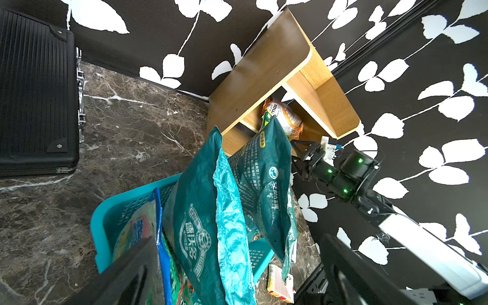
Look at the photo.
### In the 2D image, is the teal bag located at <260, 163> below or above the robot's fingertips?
above

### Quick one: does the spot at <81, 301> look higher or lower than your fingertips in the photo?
lower

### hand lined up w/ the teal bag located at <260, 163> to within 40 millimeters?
no

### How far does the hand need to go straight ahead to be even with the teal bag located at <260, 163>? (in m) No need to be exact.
about 0.17 meters

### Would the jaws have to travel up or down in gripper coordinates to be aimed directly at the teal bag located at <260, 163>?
down

